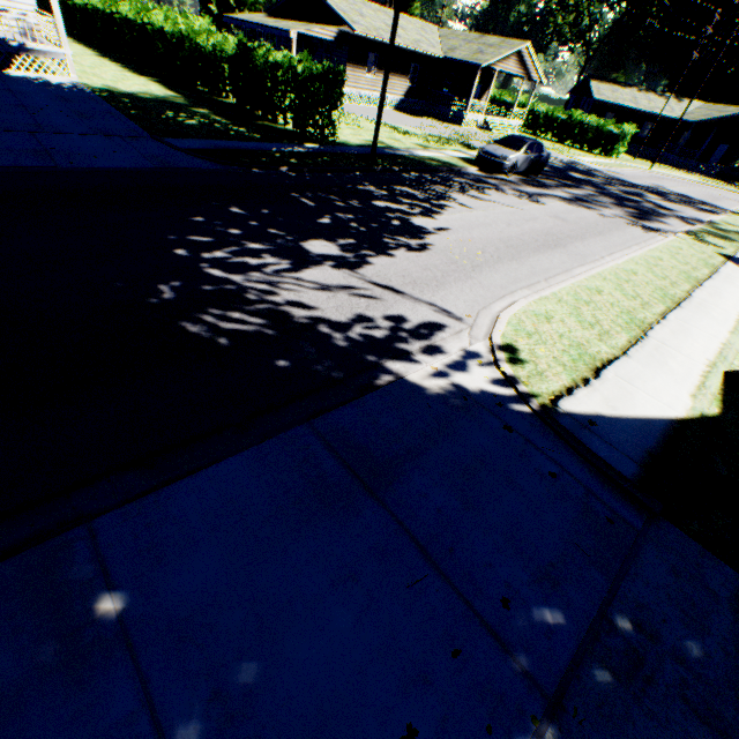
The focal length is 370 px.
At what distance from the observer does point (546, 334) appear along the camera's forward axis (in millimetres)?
6754

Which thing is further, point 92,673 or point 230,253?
point 230,253

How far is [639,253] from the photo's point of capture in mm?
12070

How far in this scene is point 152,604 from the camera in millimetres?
2656

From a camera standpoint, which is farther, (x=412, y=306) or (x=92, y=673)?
(x=412, y=306)

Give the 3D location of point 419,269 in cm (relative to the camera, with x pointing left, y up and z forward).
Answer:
(-110, 220, 812)

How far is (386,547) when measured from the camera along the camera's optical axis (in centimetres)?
328

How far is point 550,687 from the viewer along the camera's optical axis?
9.13 feet

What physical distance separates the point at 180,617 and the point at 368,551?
4.84ft

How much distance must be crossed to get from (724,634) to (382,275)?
668 centimetres

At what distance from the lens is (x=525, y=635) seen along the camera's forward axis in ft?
9.87

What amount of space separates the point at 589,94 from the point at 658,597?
63.5 meters

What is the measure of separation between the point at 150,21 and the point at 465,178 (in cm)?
2229

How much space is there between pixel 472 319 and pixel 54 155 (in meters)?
10.8

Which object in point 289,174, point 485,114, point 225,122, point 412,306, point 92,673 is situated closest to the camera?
point 92,673

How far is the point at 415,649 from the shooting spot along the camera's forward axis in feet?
9.11

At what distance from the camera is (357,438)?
4191 mm

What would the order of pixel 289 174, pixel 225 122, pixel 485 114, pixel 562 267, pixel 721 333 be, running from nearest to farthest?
pixel 721 333, pixel 562 267, pixel 289 174, pixel 225 122, pixel 485 114

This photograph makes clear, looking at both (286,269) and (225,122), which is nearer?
(286,269)

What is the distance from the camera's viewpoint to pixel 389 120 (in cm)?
2739

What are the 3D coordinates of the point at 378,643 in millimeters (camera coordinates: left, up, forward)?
(-65, -2045, 2756)

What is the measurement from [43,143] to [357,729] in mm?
13727

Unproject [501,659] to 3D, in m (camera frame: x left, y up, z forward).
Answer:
(-1.02, -2.24, 2.85)
